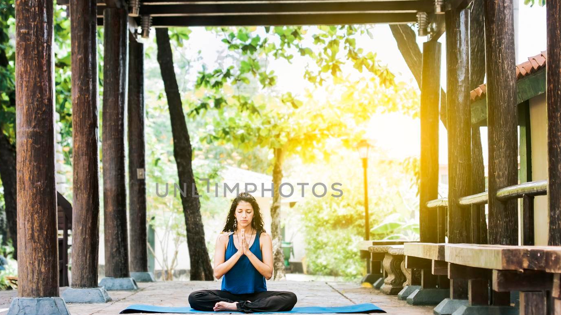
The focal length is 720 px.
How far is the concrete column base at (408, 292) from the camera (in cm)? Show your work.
Endpoints: (399, 299), (416, 285)
Real size ≈ 24.6 cm
Size in pixels = √((416 − 399)² + (299 − 285)²) = 22 px
Depth = focal length × real size ÷ size in pixels = 720 × 24.6 ÷ 22 = 805.1 cm
